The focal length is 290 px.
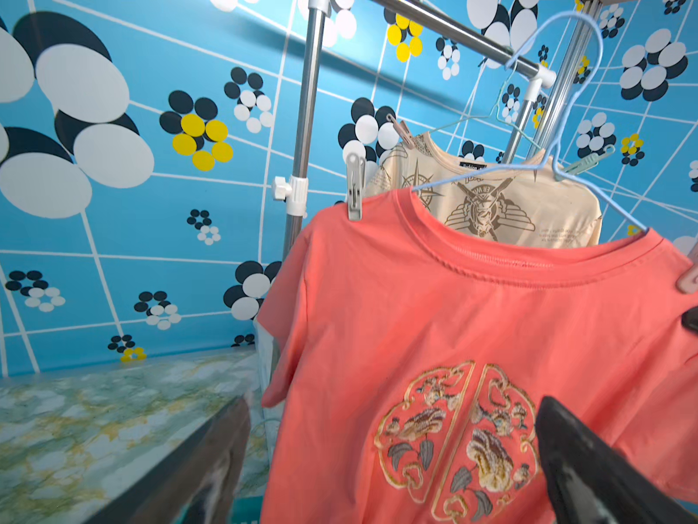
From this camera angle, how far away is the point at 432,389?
26.2cm

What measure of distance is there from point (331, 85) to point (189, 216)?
0.356 m

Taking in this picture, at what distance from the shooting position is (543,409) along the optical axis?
0.284 ft

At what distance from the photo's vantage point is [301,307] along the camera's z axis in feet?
0.970

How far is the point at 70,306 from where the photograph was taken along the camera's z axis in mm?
571

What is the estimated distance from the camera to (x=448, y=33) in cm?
39.1

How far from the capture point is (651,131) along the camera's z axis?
0.592 meters

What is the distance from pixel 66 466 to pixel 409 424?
1.582ft

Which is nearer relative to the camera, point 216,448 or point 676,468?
point 216,448

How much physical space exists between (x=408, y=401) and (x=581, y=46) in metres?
1.003

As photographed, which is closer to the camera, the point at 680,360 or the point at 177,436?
the point at 680,360

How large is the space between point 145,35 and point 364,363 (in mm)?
532

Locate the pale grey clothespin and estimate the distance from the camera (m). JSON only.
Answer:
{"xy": [354, 185], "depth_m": 0.271}

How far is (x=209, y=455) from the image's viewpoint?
3.33 inches

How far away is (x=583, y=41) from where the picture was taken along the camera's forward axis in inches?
27.71

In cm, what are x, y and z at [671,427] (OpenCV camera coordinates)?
(28.2, 13.7, 22.8)

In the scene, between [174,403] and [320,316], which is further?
[174,403]

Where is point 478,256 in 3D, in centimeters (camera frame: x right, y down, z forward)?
(11.7, -0.5, 24.9)
